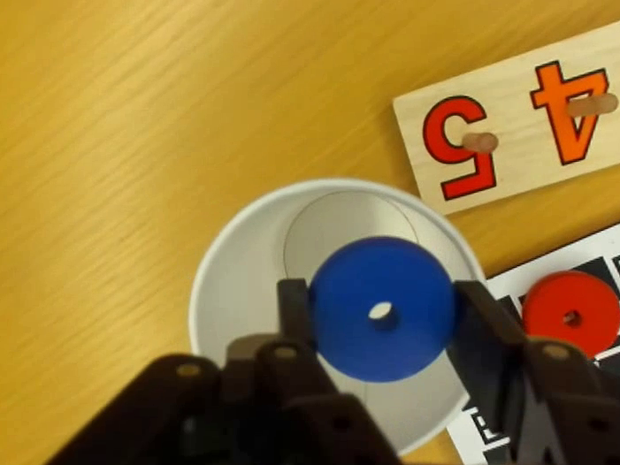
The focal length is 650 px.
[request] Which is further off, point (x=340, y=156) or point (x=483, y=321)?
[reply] point (x=340, y=156)
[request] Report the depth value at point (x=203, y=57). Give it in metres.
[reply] 0.290
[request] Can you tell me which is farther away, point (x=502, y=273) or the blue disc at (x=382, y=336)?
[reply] point (x=502, y=273)
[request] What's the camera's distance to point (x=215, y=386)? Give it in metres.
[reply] 0.117
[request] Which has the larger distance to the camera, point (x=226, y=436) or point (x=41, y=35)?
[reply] point (x=41, y=35)
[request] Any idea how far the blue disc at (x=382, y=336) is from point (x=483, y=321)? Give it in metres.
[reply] 0.028
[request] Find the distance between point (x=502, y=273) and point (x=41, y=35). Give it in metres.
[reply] 0.236
